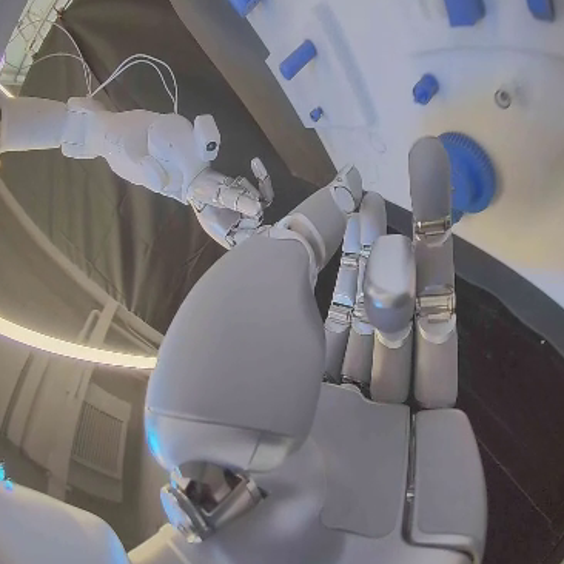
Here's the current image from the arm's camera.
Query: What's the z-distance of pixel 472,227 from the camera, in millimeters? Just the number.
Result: 147
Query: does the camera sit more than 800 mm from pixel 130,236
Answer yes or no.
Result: yes
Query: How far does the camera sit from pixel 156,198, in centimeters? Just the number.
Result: 98.4
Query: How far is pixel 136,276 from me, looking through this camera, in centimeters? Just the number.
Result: 113.2
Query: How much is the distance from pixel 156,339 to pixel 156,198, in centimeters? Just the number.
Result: 182.9
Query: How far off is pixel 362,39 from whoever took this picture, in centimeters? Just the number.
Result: 10.8
